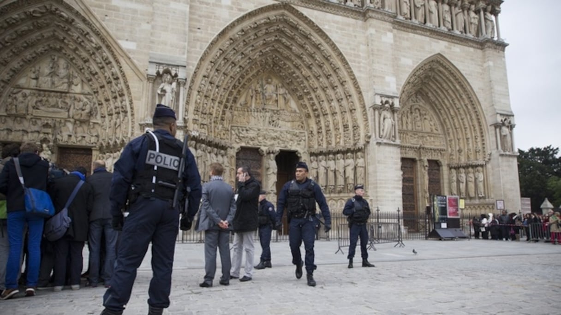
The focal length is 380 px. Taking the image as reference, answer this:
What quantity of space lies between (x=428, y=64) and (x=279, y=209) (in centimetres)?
1513

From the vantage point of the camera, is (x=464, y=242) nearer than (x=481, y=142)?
Yes

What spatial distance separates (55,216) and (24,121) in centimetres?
974

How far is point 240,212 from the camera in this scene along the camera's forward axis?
570 cm

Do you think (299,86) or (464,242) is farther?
(299,86)

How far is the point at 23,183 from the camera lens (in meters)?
4.49

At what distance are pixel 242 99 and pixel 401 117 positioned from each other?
7965 millimetres

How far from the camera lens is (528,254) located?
31.0ft

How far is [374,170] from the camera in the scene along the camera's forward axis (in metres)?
15.2

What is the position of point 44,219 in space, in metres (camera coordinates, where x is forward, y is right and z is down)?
(4.71, -2.91, 0.76)

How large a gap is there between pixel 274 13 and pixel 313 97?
3.83 metres

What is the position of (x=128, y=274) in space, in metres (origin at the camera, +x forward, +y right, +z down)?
(2.89, -1.15, 0.88)

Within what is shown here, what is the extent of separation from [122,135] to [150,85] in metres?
1.89

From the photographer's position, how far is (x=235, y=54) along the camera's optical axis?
14.6 metres

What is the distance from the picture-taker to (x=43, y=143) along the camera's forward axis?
12.5 metres

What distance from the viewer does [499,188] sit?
18281mm

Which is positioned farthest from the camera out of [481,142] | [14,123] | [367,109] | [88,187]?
[481,142]

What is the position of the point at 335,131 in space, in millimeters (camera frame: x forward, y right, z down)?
(16547, 2386, -1138)

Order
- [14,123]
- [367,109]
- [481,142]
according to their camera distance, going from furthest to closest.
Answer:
[481,142]
[367,109]
[14,123]

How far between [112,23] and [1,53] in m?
3.53

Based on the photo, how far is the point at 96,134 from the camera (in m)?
13.2

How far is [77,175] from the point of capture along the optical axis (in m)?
5.23
